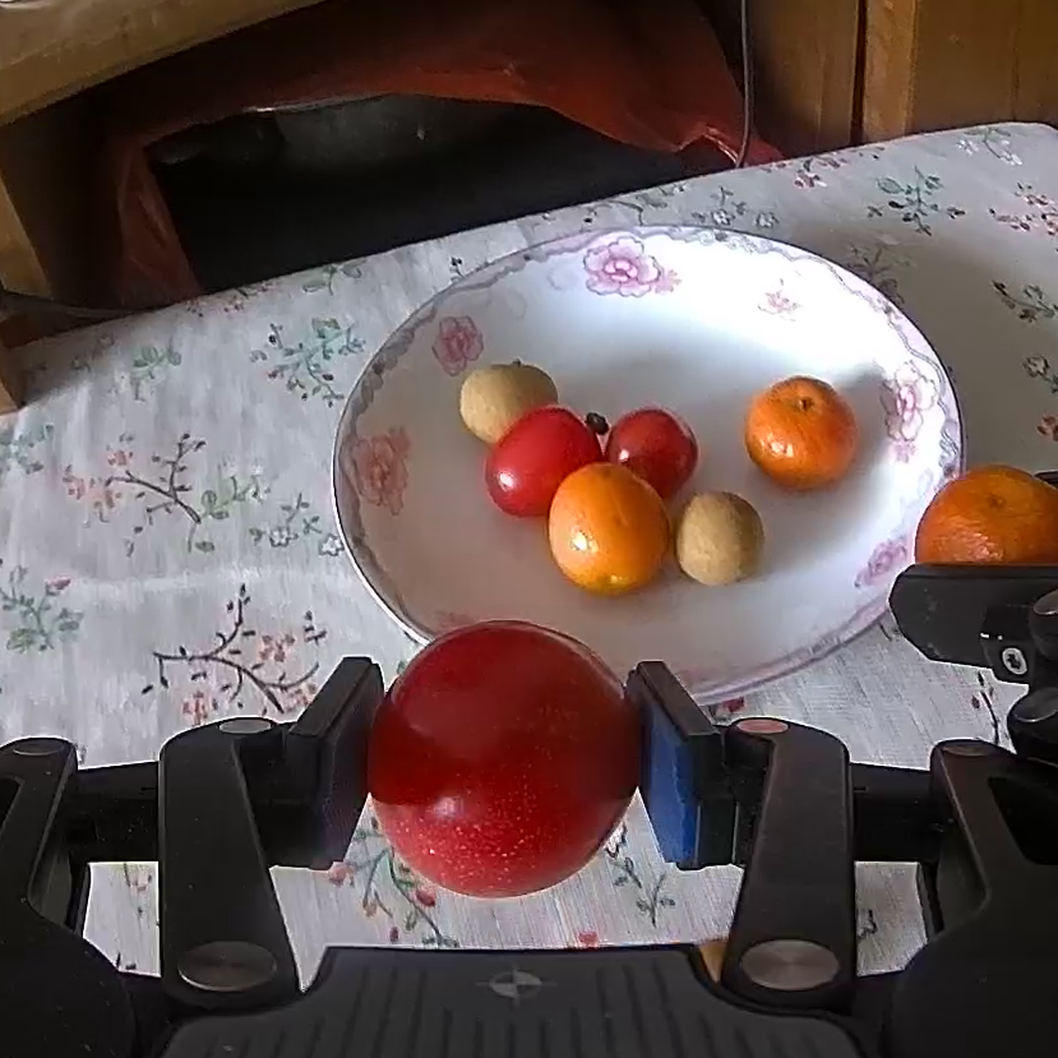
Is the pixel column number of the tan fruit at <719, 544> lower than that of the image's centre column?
no

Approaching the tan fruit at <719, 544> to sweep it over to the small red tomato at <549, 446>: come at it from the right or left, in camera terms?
right

